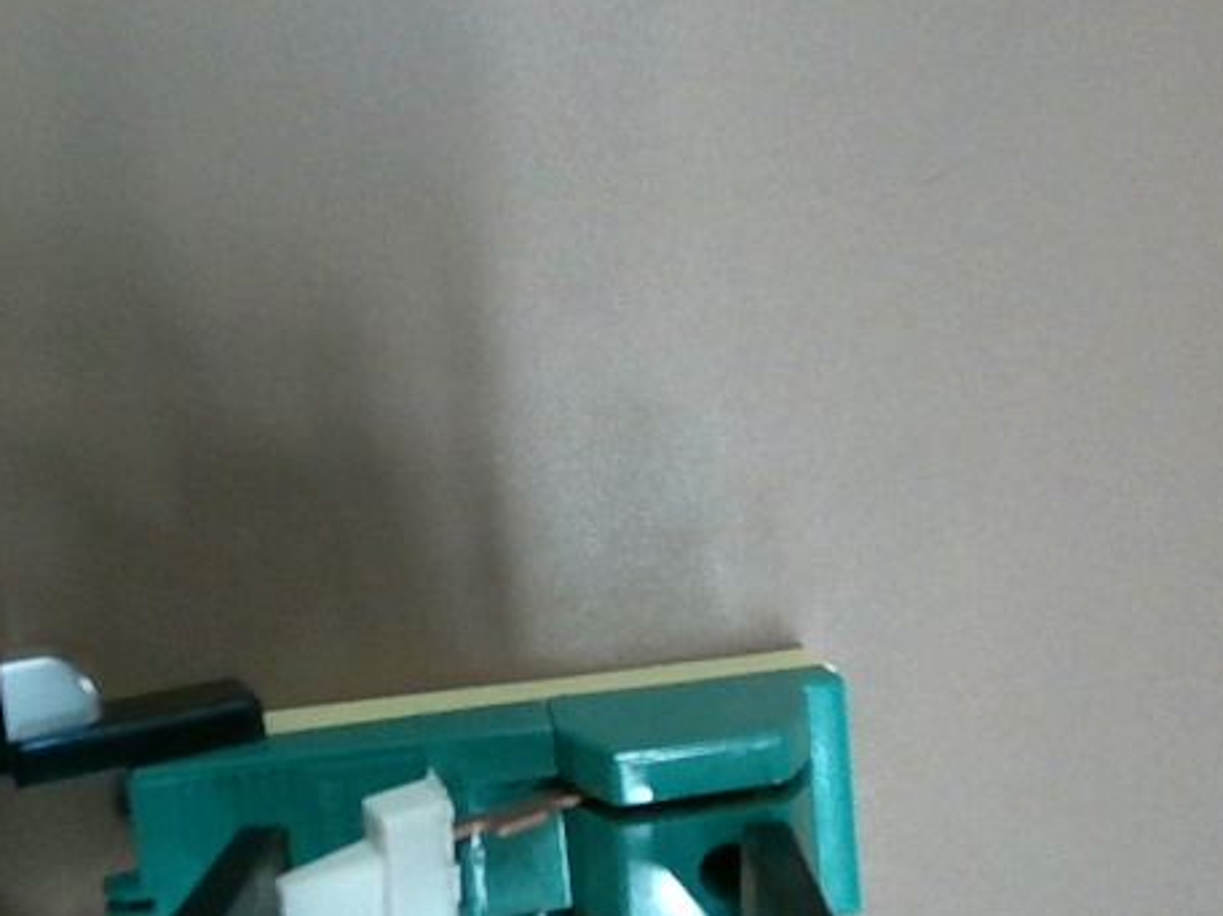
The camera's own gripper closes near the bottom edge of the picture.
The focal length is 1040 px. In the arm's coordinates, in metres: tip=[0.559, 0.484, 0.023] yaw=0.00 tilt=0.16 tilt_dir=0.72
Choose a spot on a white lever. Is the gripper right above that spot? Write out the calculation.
White lever: at (373, 914)
Where the gripper would land: (513, 879)
Error right in the picture: about -0.020 m
Error up in the picture: about 0.003 m
Picture right, in the arm's axes = (cos(yaw), sin(yaw)) = (cos(0.00), sin(0.00)) = (1.000, 0.000)
Picture up, in the arm's axes = (-sin(yaw), cos(yaw)) = (0.000, 1.000)
Move = error right * picture right + error up * picture up = -0.020 * (1.000, 0.000) + 0.003 * (0.000, 1.000) = (-0.020, 0.003) m
Target = tip + move = (0.559, 0.484) + (-0.020, 0.003) = (0.539, 0.487) m
Distance to move = sqrt((-0.020)^2 + 0.003^2) = 0.02022 m
Lined up (within 0.02 m)? 0.02022 >= 0.02, so no
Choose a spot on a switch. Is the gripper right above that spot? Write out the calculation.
Switch: at (697, 756)
Where the gripper would land: (513, 879)
Error right in the picture: about 0.027 m
Error up in the picture: about 0.022 m
Picture right, in the arm's axes = (cos(yaw), sin(yaw)) = (cos(0.00), sin(0.00)) = (1.000, 0.000)
Picture up, in the arm's axes = (-sin(yaw), cos(yaw)) = (0.000, 1.000)
Move = error right * picture right + error up * picture up = 0.027 * (1.000, 0.000) + 0.022 * (0.000, 1.000) = (0.027, 0.022) m
Target = tip + move = (0.559, 0.484) + (0.027, 0.022) = (0.586, 0.506) m
Distance to move = sqrt(0.027^2 + 0.022^2) = 0.035 m
Lined up (within 0.02 m)? 0.035 >= 0.02, so no
